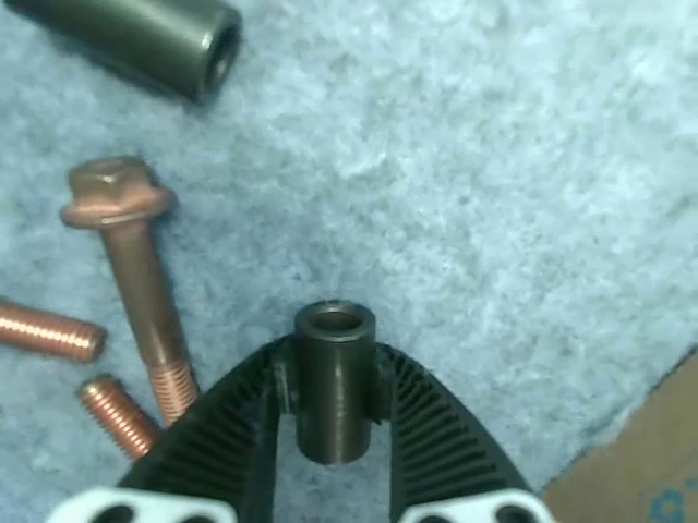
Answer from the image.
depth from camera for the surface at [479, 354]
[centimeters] 11.8 cm
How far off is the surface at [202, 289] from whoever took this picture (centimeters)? 11.3 cm
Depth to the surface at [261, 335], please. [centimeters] 11.8 cm
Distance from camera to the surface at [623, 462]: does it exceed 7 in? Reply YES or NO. NO
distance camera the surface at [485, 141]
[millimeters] 98 mm
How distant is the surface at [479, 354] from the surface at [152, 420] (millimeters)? 85 mm
